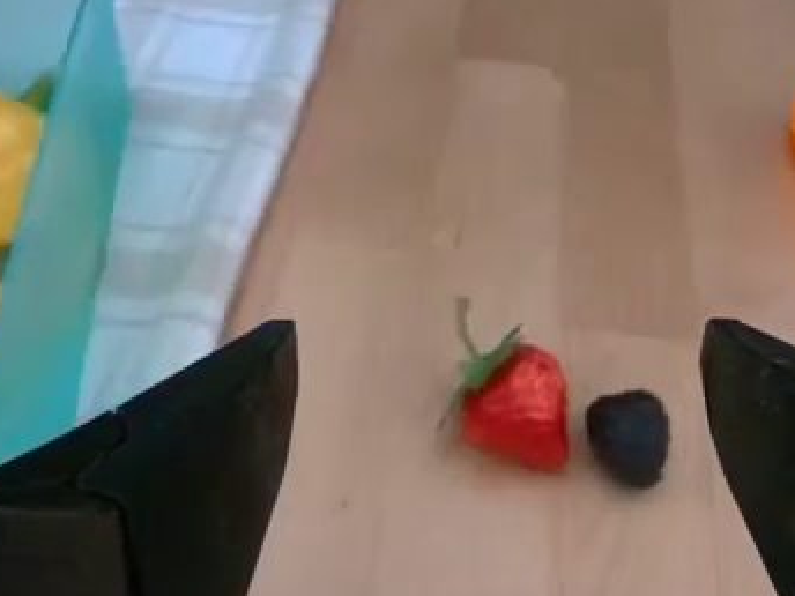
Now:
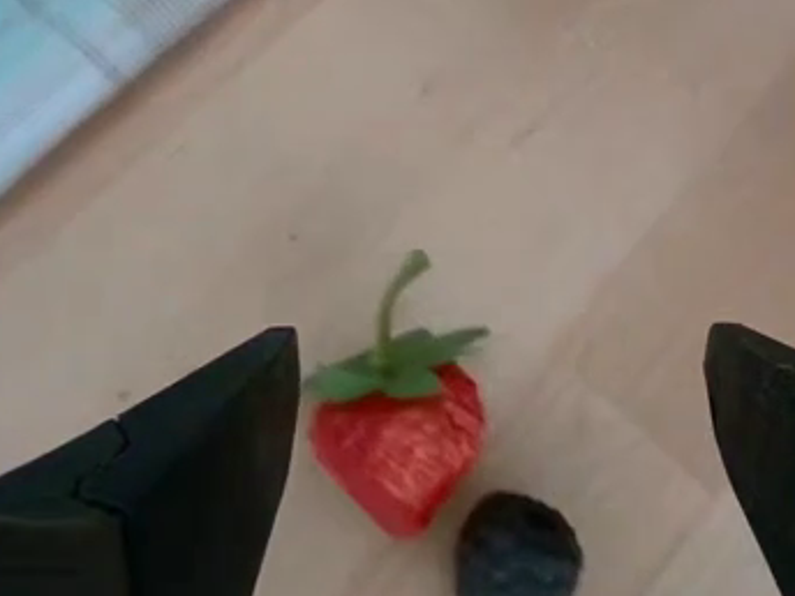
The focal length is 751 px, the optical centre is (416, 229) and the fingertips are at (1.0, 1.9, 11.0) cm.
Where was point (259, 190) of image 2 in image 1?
[340, 337]
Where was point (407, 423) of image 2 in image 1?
[521, 373]
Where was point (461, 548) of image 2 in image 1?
[594, 440]
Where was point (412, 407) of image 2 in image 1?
[518, 363]
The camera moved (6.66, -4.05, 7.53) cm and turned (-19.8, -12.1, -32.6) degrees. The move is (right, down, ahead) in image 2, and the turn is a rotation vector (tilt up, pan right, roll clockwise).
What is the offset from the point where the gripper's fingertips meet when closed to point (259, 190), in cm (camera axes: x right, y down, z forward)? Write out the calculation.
In image 1: (340, 337)
Lens distortion: small
Without the rotation = (340, 337) rotated by (19.8, 12.1, 32.6) degrees = (519, 74)
Disparity in x = 519 - 259 = 260 px
Pixels from centre = 519 - 416 = 103 px
Depth = (focal length * move right - pixels from centre * move ahead) / disparity = (751 * 6.66 - 103 * 7.53) / 260 = (5001.66 - 775.59) / 260 = 4226.07 / 260 = 16.3 cm
Right of the camera = (x - centre x) * depth / focal length = (259 - 416) * 16.3 / 751 = -3.4 cm
Down from the camera = (y - centre y) * depth / focal length = (190 - 229) * 16.3 / 751 = -0.8 cm
Offset = (right, down, depth) - fingertips = (-3.4, -0.8, 16.3) - (1.0, 1.9, 11.0) = (-4.4, -2.7, 5.3) cm
Between the fingers? no
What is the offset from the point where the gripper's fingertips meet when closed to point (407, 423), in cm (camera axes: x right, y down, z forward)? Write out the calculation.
In image 1: (521, 373)
Lens distortion: small
Without the rotation = (521, 373) rotated by (19.8, 12.1, 32.6) degrees = (654, 205)
Disparity in x = 654 - 407 = 247 px
Pixels from centre = 654 - 416 = 238 px
Depth = (focal length * move right - pixels from centre * move ahead) / disparity = (751 * 6.66 - 238 * 7.53) / 247 = (5001.66 - 1792.14) / 247 = 3209.52 / 247 = 13.0 cm
Right of the camera = (x - centre x) * depth / focal length = (407 - 416) * 13.0 / 751 = -0.2 cm
Down from the camera = (y - centre y) * depth / focal length = (423 - 229) * 13.0 / 751 = 3.4 cm
Offset = (right, down, depth) - fingertips = (-0.2, 3.4, 13.0) - (1.0, 1.9, 11.0) = (-1.2, 1.5, 2.0) cm
Between the fingers? no
